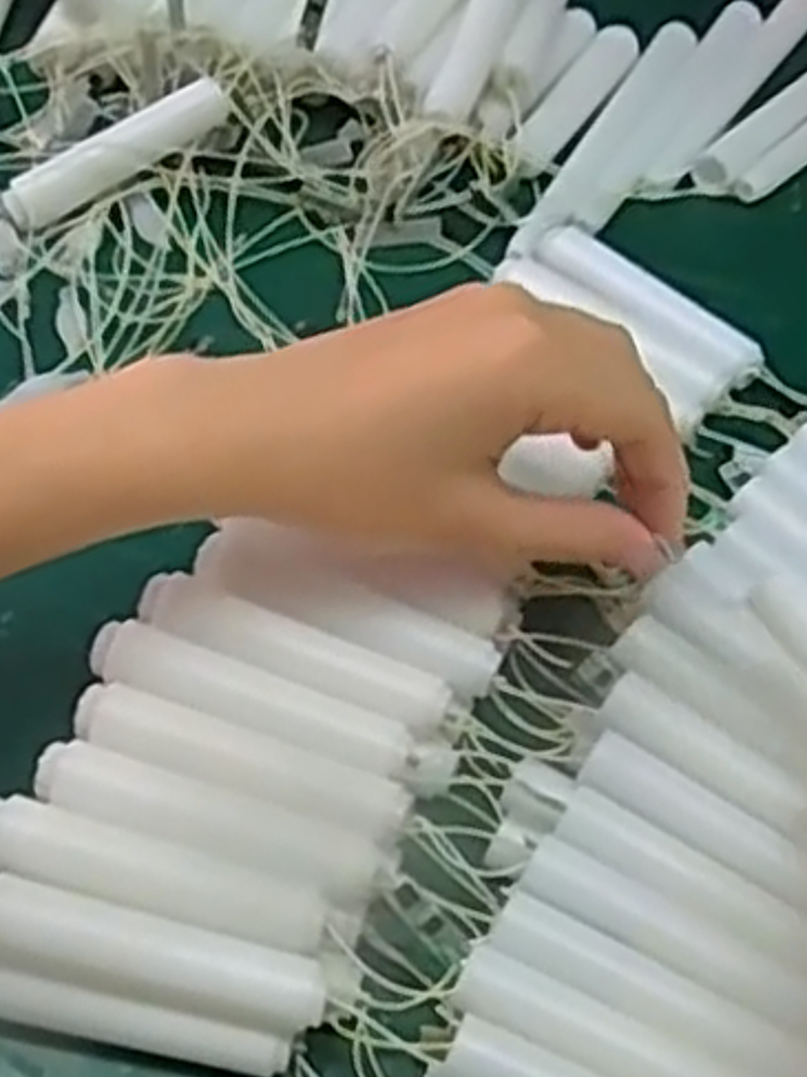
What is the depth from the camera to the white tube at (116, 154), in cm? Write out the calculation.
Opposite edges: (8, 217), (227, 91)
Actual span across the line of sight ≈ 9.5 cm
Span in the image = √((227 − 8)² + (217 − 91)²) = 253 px
Focal length ≈ 1390 px
Distance from the camera = focal length × actual span / span in the image = 1390 × 9.5 / 253 = 52.2 cm
